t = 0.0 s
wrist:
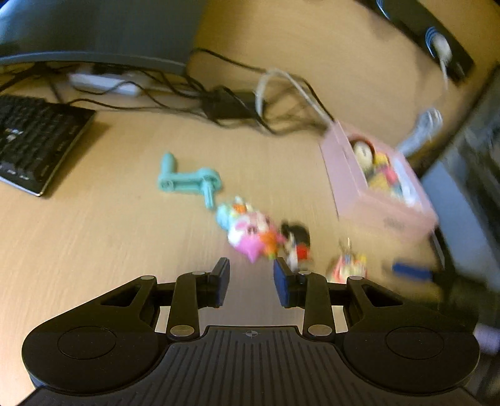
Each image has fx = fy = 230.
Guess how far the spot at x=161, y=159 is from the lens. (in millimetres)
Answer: 275 millimetres
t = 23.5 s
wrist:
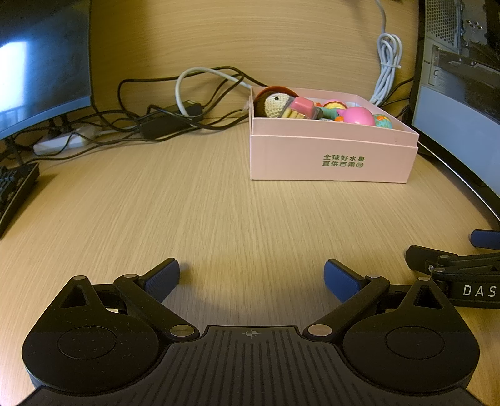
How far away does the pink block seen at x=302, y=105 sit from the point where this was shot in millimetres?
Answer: 254 millimetres
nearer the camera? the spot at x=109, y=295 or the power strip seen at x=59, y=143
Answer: the spot at x=109, y=295
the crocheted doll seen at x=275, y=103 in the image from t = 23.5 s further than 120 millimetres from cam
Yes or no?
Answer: yes
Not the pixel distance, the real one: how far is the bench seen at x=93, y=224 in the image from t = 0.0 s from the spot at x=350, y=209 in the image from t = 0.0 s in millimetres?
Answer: 313 millimetres
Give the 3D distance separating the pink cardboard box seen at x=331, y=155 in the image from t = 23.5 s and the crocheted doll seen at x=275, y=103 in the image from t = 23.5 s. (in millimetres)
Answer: 118 millimetres
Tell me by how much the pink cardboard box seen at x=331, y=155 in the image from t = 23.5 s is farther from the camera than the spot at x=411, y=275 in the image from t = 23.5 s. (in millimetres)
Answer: 80 millimetres
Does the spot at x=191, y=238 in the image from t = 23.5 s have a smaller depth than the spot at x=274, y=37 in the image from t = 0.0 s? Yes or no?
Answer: yes
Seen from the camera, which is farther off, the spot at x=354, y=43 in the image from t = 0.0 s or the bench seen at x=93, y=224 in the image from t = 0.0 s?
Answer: the spot at x=354, y=43 in the image from t = 0.0 s
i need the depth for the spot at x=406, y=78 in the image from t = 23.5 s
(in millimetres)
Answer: 341 millimetres
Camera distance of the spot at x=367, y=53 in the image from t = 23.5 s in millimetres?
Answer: 336 millimetres
